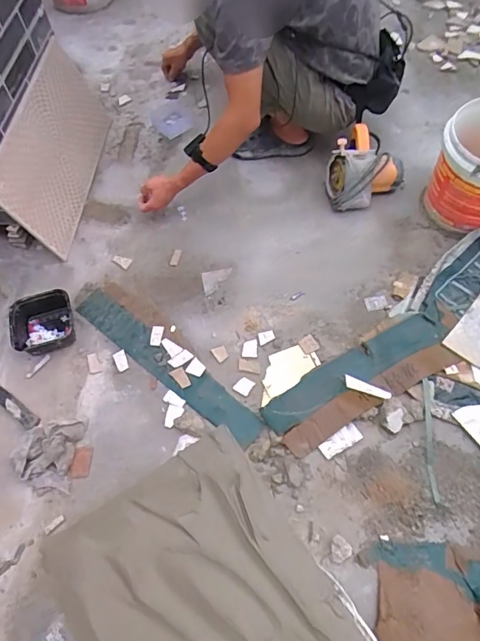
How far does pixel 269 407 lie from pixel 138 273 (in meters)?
0.562

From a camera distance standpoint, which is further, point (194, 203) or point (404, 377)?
point (194, 203)

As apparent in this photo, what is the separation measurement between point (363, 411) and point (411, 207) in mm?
665

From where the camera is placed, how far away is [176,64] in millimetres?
1895

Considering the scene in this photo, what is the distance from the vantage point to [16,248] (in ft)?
4.632

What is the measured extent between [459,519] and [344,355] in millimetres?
421

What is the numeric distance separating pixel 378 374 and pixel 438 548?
0.380 meters

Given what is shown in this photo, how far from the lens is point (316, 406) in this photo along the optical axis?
1.042 meters

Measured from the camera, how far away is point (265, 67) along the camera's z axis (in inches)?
46.07

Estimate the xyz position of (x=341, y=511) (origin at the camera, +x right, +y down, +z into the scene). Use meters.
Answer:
(0.215, 0.406, 0.953)

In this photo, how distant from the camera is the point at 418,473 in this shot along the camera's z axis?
0.979 meters

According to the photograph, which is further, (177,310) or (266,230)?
(266,230)

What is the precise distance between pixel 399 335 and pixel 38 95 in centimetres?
128.8

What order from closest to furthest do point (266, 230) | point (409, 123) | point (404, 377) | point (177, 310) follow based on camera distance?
point (404, 377)
point (177, 310)
point (266, 230)
point (409, 123)

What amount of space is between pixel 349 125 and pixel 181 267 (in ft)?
2.163

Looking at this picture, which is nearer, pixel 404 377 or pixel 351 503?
pixel 351 503

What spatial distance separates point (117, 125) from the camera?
6.282 ft

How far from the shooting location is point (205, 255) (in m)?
1.367

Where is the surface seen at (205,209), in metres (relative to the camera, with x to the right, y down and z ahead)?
(-0.112, -0.357, 1.441)

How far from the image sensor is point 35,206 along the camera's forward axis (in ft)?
4.406

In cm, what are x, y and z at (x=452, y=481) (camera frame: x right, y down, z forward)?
(45.8, 34.6, 96.6)

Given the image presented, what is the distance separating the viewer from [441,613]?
2.839ft

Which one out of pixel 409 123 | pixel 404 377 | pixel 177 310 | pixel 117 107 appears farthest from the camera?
pixel 117 107
